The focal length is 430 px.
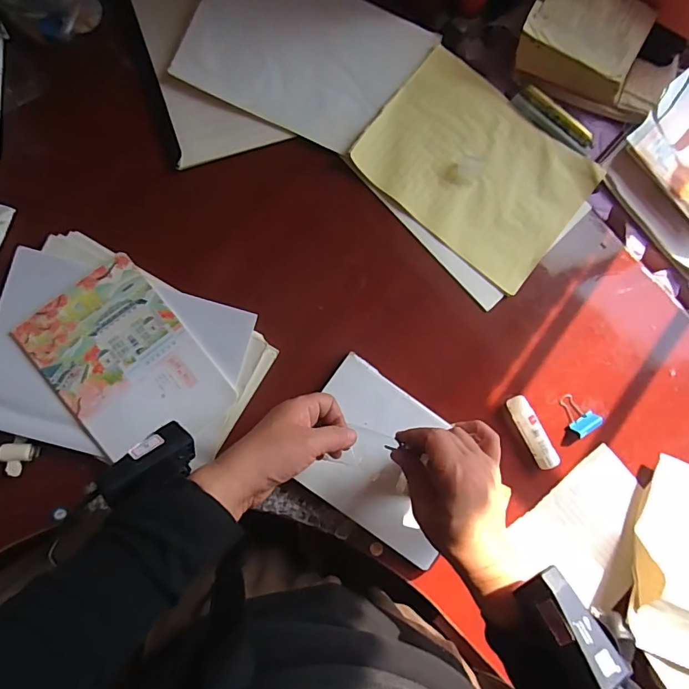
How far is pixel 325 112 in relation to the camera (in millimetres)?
503

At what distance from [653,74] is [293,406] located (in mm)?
578

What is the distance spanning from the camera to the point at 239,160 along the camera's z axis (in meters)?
0.496

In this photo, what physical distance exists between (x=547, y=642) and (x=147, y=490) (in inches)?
11.36

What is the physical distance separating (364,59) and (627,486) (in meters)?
0.593

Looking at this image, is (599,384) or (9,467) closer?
(9,467)

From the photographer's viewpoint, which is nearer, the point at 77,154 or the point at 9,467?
the point at 9,467

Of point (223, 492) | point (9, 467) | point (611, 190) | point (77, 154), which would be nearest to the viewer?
point (223, 492)

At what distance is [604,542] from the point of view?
503mm

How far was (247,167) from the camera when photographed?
49.5 centimetres

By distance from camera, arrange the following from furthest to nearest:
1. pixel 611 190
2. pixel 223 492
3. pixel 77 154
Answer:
pixel 611 190 → pixel 77 154 → pixel 223 492

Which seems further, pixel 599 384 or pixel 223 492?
pixel 599 384

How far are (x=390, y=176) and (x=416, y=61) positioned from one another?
0.147m

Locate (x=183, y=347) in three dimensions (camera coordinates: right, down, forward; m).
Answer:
(-0.172, 0.003, 0.463)

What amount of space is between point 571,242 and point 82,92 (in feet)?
1.957

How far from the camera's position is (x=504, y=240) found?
521 mm

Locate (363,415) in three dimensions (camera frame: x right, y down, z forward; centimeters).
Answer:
(2.1, 8.0, 48.7)

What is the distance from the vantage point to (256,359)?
475 mm

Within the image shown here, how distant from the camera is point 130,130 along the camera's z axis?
1.607 feet

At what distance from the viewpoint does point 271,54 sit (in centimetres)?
50.1

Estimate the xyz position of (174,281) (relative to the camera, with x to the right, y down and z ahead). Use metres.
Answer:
(-0.187, -0.069, 0.478)

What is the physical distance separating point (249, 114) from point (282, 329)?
250 millimetres

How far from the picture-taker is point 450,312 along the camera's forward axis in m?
0.508
